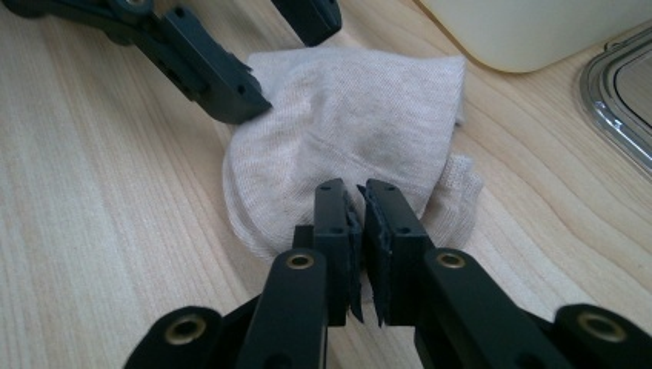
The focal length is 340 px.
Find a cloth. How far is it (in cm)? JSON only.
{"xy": [355, 125], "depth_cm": 9.6}
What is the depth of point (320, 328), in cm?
4.9
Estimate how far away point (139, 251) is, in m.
0.114
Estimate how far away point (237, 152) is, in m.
0.099
